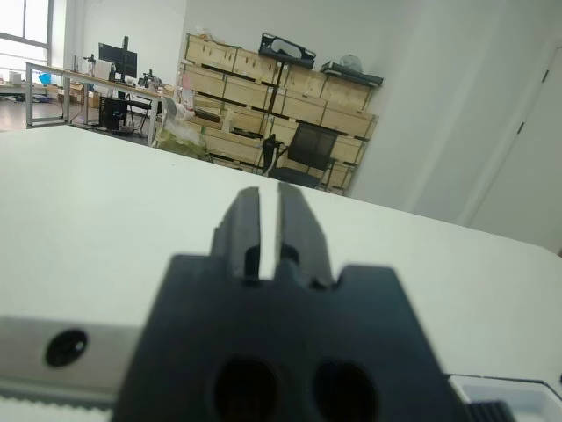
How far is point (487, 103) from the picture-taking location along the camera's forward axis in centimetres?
233.2

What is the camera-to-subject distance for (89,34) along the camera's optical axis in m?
2.98

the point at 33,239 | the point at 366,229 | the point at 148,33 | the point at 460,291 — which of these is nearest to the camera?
the point at 33,239

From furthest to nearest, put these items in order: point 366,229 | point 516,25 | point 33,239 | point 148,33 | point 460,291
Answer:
point 148,33
point 516,25
point 366,229
point 460,291
point 33,239

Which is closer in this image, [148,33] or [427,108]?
[427,108]

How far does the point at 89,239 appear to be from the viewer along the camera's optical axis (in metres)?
0.25

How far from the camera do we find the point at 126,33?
2.94 meters

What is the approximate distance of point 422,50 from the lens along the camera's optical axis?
227.2cm

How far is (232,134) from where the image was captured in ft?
7.78

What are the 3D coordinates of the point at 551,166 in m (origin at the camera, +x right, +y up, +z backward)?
(2.285, 0.366, -1.996)

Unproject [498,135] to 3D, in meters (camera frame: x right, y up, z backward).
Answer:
(2.198, 0.723, -2.411)

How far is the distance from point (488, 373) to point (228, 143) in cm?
237.3

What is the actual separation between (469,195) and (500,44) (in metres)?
1.37

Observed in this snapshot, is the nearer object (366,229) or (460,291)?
(460,291)

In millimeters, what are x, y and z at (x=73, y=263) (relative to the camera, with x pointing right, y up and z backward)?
(-157, -42, -211)

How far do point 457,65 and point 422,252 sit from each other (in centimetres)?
269.9

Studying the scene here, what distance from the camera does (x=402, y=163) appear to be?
259.1cm

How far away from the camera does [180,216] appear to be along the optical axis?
34.2 cm

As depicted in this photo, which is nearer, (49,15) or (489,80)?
(489,80)

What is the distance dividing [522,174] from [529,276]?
99.24 inches

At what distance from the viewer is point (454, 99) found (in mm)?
2368

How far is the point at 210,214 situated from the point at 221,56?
235.3 cm

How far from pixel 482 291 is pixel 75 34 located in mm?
4276
